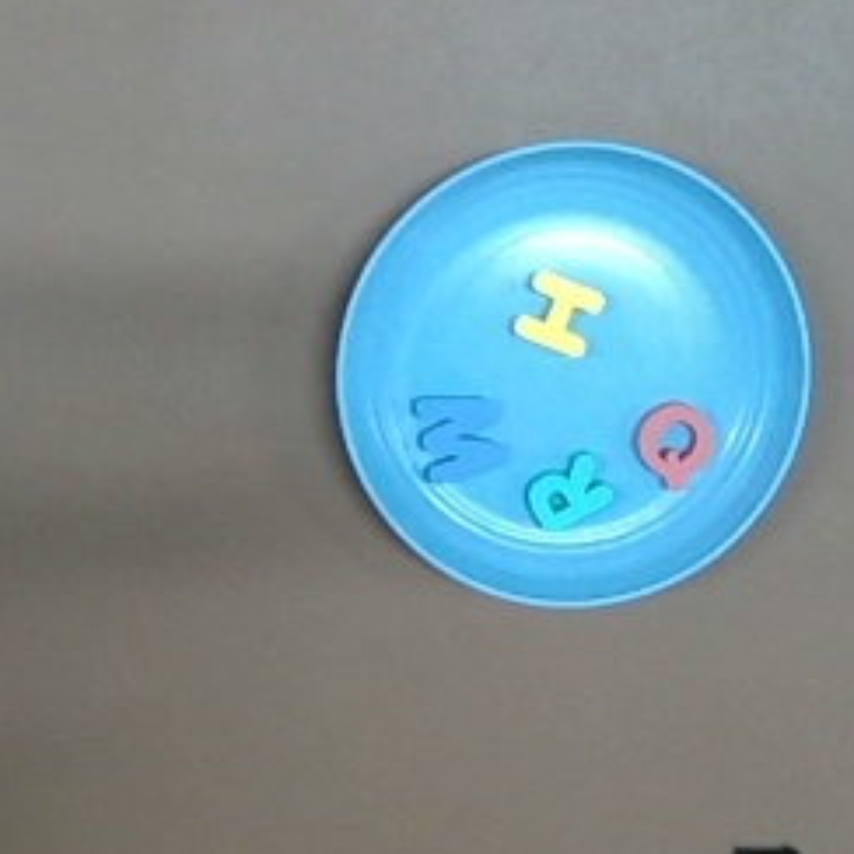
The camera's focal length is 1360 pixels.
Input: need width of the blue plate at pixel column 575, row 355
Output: 0.197 metres
